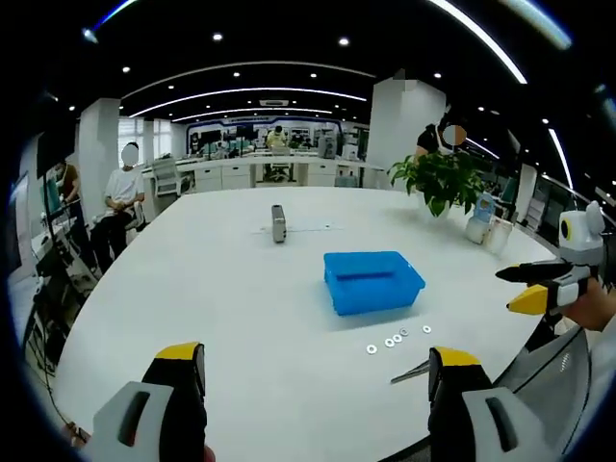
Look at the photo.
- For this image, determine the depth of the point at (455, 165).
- ~56.4 cm.
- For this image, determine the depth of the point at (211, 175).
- ~221.9 cm.
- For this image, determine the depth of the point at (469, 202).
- ~60.7 cm.
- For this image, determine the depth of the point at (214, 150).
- ~425.0 cm.
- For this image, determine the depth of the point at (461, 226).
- ~77.3 cm.
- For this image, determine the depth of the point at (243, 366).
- ~22.5 cm.
